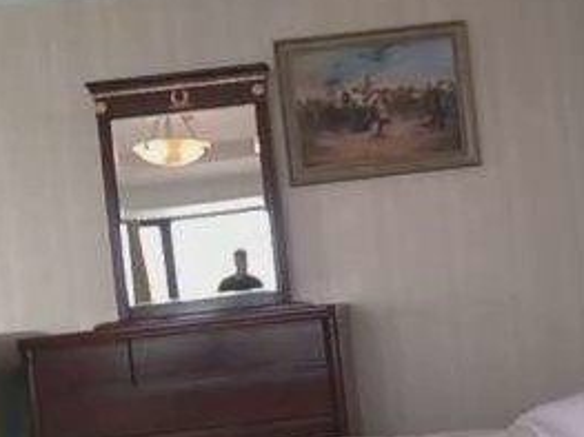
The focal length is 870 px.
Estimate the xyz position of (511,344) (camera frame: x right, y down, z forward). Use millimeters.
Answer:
(908, 522, 3497)

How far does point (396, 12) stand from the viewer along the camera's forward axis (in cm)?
369.5

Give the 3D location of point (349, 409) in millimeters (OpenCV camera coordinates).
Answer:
(213, 704, 3173)

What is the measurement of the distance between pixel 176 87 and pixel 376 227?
0.981 meters

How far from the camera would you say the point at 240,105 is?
146.45 inches

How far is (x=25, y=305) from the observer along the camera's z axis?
3805 mm

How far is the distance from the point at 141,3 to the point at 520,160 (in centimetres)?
170.1

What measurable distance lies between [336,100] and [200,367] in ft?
4.082

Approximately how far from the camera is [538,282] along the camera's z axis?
350.6 centimetres

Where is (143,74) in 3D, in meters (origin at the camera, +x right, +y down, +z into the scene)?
(-0.594, -0.586, 3.826)

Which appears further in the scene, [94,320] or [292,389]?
[94,320]

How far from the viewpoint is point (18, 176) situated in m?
3.858

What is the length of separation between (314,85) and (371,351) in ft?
3.701

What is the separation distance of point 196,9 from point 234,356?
4.931 feet

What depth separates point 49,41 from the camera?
3892 millimetres

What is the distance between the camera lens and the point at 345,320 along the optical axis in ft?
11.804

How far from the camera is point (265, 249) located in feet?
12.015

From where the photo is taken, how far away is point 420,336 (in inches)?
140.07

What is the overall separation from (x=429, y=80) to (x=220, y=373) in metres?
1.473

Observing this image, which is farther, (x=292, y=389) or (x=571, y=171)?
(x=571, y=171)

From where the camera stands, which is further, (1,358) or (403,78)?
(403,78)
